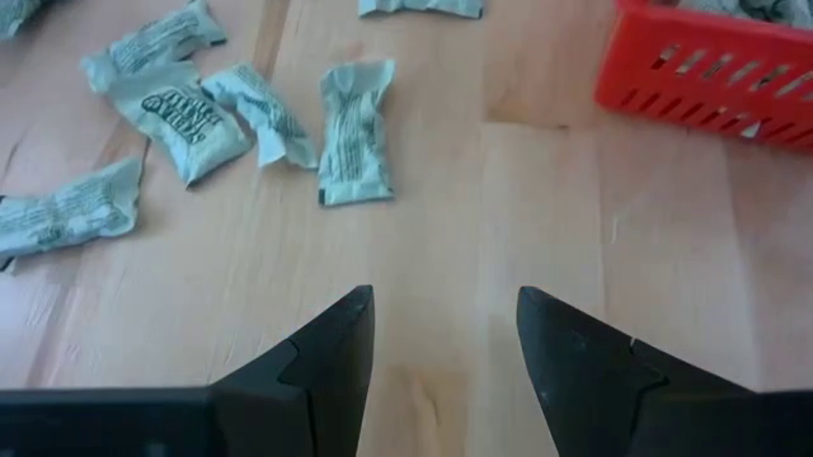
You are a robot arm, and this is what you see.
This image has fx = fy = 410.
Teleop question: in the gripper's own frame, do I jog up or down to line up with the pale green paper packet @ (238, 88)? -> up
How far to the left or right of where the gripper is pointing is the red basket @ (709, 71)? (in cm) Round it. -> 8 cm to the right
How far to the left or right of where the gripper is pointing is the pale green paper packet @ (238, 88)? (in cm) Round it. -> 8 cm to the left
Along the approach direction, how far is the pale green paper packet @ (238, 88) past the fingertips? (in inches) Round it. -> 3 in
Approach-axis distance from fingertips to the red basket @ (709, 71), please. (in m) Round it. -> 0.03 m
